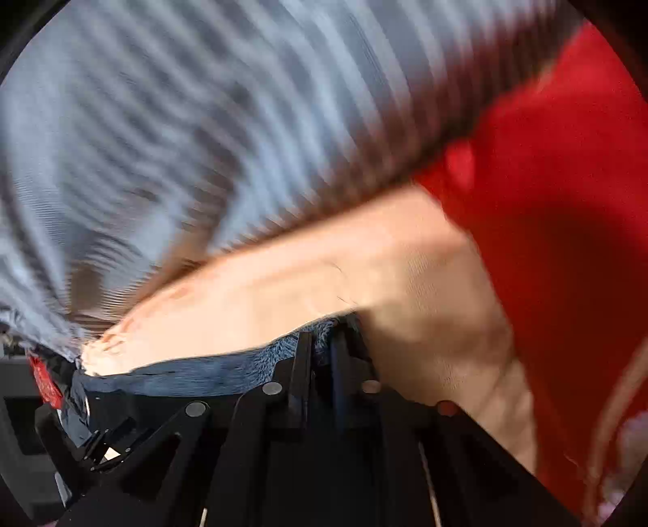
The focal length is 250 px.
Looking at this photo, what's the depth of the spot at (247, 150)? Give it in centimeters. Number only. 10.5
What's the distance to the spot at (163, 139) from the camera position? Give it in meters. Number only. 0.088
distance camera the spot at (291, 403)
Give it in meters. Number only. 0.073
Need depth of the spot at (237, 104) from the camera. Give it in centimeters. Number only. 8.3
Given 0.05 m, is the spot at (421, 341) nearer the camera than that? no
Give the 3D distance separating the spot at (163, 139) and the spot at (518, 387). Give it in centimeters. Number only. 22.7
